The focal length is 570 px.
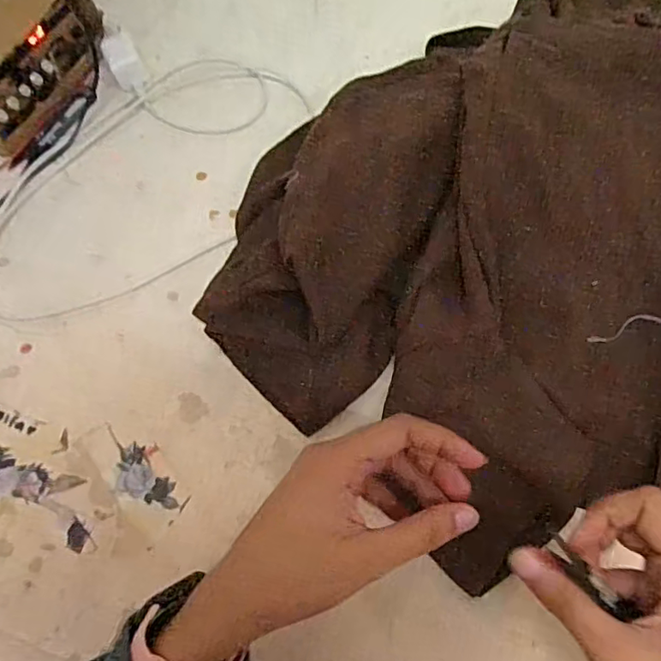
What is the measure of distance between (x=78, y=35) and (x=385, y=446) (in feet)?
1.90

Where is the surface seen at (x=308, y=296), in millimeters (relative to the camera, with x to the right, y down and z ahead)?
(-13, -22, 437)

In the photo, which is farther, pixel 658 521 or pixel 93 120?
pixel 93 120

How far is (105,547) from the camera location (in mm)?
417

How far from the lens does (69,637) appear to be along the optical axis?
39.2 cm

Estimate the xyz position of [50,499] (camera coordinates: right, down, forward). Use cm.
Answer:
(-20.5, 13.0, 43.9)

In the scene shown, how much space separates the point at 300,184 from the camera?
0.47 meters

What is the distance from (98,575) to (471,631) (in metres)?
0.26

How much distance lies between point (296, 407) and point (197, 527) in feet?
0.37

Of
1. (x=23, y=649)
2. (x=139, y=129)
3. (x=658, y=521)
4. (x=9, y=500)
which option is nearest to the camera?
(x=658, y=521)

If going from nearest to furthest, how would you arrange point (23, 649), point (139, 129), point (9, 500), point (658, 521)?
point (658, 521) < point (23, 649) < point (9, 500) < point (139, 129)

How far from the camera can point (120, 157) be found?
23.60 inches

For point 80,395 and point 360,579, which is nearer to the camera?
point 360,579

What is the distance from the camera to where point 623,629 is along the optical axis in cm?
22.1

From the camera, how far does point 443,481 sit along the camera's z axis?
28.9 cm

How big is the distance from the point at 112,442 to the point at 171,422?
46 mm

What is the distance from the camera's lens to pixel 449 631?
354mm

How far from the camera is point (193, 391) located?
0.47m

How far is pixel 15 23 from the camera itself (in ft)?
1.97

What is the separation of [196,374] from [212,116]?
0.28m

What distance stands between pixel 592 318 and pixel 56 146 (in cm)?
52.7

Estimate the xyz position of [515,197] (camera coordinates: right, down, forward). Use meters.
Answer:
(0.141, -0.096, 0.421)
